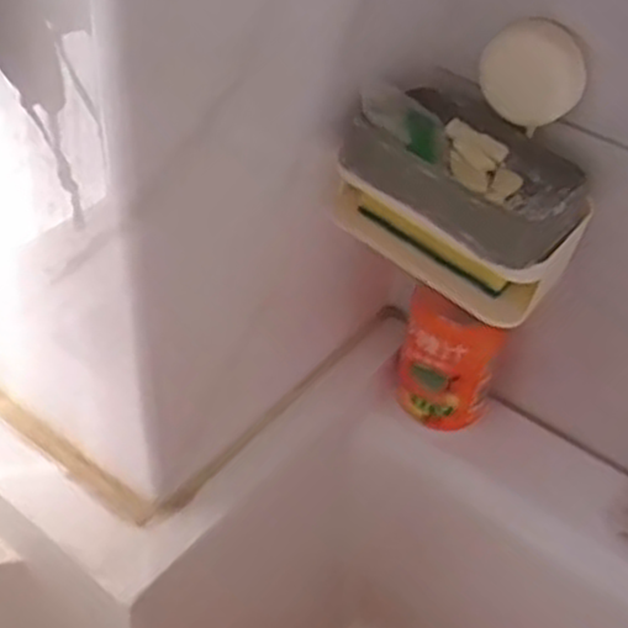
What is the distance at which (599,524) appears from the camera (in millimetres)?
569

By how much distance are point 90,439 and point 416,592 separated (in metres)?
0.30

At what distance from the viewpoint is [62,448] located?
57.3cm

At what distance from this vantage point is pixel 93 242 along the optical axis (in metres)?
0.43

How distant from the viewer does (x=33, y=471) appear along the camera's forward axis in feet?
1.85

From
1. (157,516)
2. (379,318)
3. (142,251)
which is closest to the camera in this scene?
(142,251)

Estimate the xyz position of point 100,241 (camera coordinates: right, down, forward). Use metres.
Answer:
(-0.099, -0.034, 0.425)

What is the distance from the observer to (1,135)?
0.57 m

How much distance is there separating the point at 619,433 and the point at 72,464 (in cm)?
34.9

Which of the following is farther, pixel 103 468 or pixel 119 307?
pixel 103 468

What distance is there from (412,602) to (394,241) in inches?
13.05

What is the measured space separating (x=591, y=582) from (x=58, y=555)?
1.037 ft

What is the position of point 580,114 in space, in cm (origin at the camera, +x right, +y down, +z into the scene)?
(14.6, -11.0, 48.3)

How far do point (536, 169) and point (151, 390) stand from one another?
0.785ft

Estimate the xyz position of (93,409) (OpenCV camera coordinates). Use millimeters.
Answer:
(-126, 53, 534)

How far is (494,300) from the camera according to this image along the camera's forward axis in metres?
0.49

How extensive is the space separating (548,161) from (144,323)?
0.23 meters

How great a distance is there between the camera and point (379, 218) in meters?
0.51

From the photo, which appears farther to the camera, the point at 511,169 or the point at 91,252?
the point at 511,169

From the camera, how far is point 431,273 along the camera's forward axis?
0.50 meters

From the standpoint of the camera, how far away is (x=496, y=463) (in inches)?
23.85

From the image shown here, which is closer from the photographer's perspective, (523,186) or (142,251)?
(142,251)

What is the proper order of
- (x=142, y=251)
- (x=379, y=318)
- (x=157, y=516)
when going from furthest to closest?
1. (x=379, y=318)
2. (x=157, y=516)
3. (x=142, y=251)
